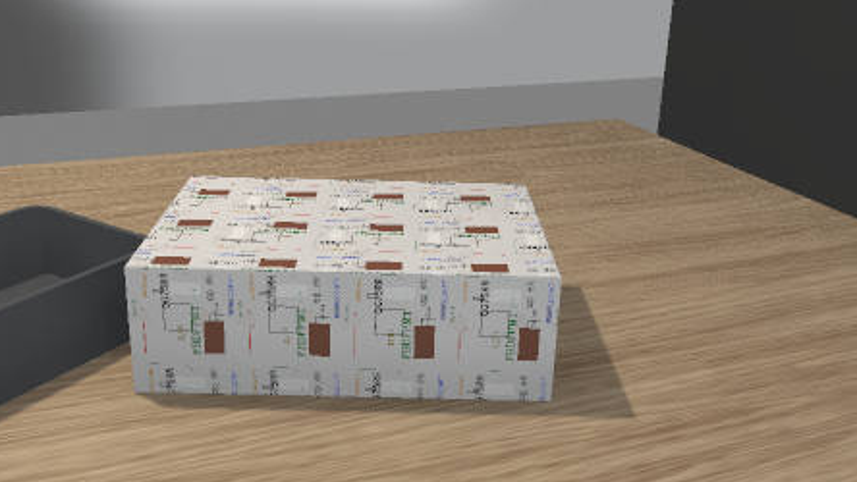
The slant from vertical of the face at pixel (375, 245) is 90 degrees.
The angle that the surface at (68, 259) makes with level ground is 90 degrees.
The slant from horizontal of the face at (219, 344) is 90 degrees.
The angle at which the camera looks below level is 22 degrees.
